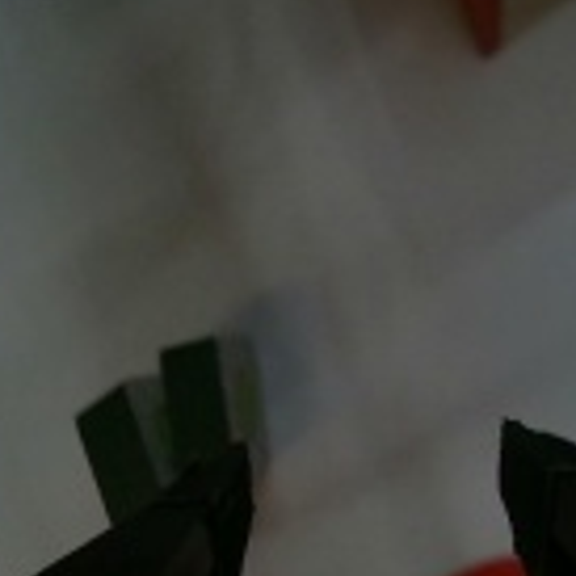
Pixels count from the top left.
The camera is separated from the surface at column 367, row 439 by 20 cm.
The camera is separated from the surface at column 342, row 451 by 20 cm.
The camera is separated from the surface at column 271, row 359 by 21 cm.
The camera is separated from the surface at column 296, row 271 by 21 cm.
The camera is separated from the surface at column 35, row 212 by 23 cm.
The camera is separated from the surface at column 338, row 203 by 21 cm.
